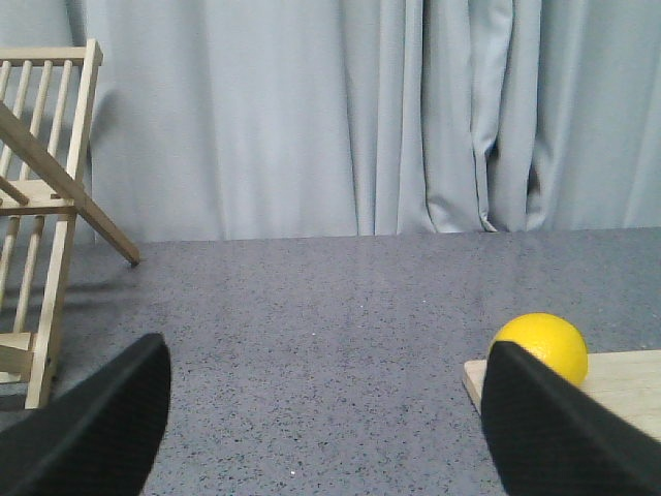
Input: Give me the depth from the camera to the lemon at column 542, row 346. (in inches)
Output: Its depth is about 14.6 inches.
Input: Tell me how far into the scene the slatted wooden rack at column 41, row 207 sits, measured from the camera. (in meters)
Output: It's 0.463 meters away.
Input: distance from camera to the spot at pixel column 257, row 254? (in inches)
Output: About 27.4 inches from the camera.
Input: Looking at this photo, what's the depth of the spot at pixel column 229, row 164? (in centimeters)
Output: Looks like 70.7 centimeters.
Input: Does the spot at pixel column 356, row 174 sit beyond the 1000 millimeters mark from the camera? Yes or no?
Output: No.
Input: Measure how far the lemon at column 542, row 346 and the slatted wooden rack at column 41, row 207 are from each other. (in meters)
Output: About 0.436 meters apart.
